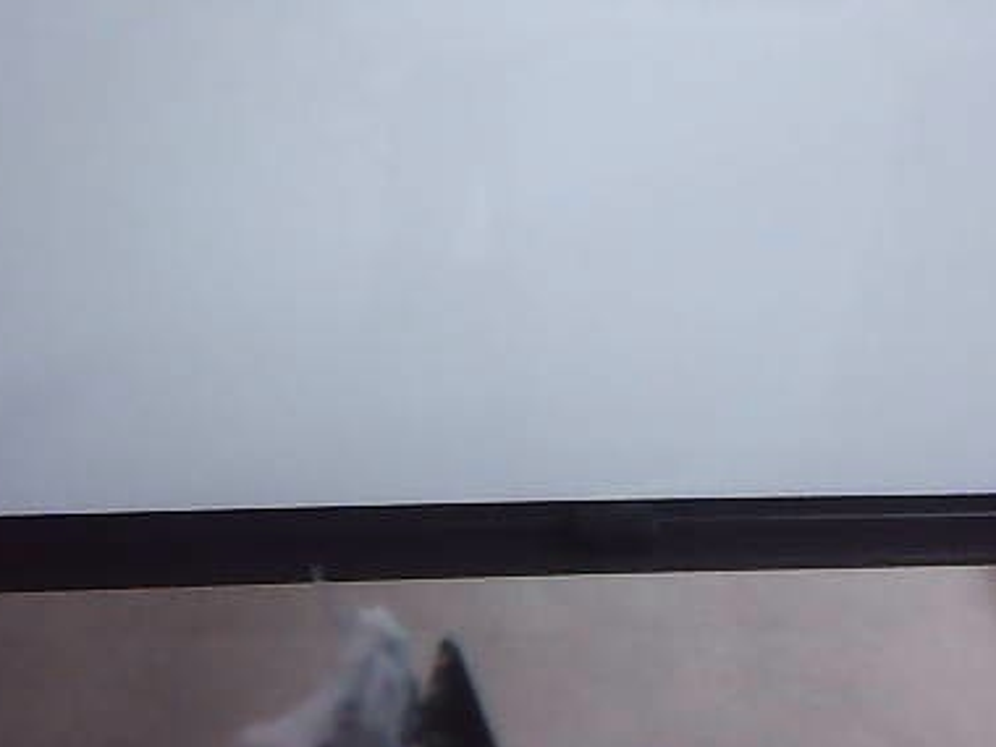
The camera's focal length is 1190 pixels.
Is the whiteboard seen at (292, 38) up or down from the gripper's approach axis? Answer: Down
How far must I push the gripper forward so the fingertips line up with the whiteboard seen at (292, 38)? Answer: Approx. 32cm
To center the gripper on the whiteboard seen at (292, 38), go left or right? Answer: Left
